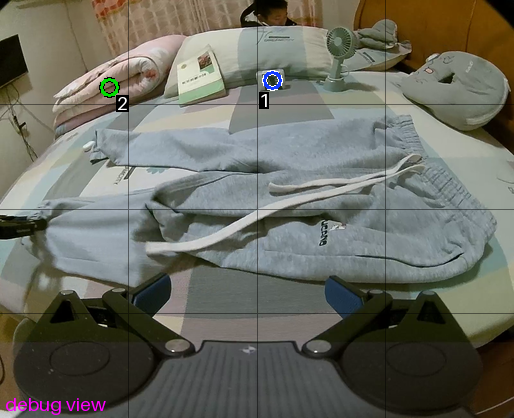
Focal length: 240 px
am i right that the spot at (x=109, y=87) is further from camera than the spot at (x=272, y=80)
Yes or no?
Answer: yes
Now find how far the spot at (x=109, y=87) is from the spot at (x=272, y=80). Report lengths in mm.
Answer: about 852 millimeters
